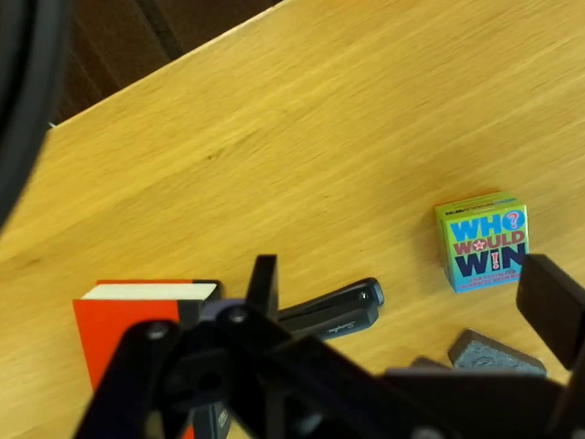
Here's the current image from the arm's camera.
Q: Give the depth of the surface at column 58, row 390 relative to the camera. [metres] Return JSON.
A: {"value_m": 0.645}
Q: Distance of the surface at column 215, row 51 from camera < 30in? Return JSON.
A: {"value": true}
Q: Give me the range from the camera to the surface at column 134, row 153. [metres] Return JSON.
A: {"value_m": 0.514}
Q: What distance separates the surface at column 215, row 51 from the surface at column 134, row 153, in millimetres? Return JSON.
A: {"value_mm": 146}
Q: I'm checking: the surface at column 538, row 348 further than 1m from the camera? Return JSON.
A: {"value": false}
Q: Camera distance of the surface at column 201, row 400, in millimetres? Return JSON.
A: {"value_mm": 118}
